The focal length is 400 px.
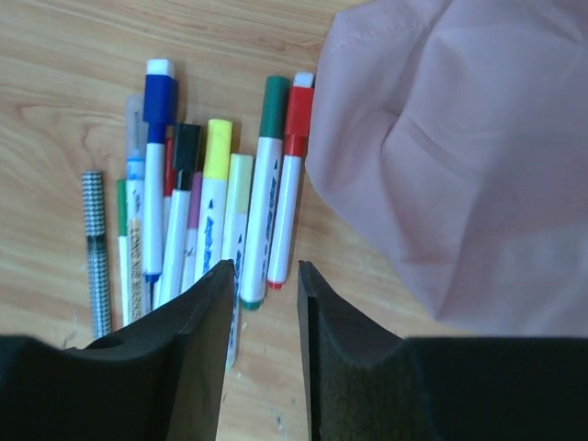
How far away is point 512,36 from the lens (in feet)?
0.57

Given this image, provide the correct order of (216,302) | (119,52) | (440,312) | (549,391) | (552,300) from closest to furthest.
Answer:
1. (549,391)
2. (216,302)
3. (552,300)
4. (440,312)
5. (119,52)

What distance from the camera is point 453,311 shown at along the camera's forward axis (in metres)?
0.17

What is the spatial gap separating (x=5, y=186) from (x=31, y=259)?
4.4 centimetres

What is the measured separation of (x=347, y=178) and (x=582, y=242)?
0.09 metres

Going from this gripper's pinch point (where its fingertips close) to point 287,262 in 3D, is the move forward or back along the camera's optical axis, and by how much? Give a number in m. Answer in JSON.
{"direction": "forward", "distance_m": 0.061}

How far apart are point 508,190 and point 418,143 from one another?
1.70 inches

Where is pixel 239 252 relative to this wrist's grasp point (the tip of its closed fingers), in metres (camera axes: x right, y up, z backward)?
(-0.018, 0.002, -0.059)

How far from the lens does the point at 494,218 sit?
6.74 inches

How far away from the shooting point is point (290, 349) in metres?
0.23

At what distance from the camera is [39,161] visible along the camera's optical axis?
0.714 feet

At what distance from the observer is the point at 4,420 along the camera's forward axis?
30 millimetres

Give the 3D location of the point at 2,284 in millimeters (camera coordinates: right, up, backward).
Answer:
(-176, -39, -231)

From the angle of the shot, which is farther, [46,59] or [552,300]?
[46,59]

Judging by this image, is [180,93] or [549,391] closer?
[549,391]

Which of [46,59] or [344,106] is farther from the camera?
[46,59]

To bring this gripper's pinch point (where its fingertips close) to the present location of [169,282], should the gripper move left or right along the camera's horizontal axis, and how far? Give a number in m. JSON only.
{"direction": "left", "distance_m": 0.054}

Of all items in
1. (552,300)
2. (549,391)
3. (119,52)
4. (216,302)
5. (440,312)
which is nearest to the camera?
(549,391)

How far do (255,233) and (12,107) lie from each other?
0.15 m

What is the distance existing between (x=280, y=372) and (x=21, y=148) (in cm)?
19.6

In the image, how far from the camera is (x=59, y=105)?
0.21 metres

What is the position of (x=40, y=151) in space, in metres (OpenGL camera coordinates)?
(-0.143, 0.039, -0.217)

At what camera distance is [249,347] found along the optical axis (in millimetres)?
226

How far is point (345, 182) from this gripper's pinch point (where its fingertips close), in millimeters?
53

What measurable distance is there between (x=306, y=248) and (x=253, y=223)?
33mm

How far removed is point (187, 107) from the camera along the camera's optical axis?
0.21 meters

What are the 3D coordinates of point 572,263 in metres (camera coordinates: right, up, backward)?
(0.092, -0.014, -0.132)
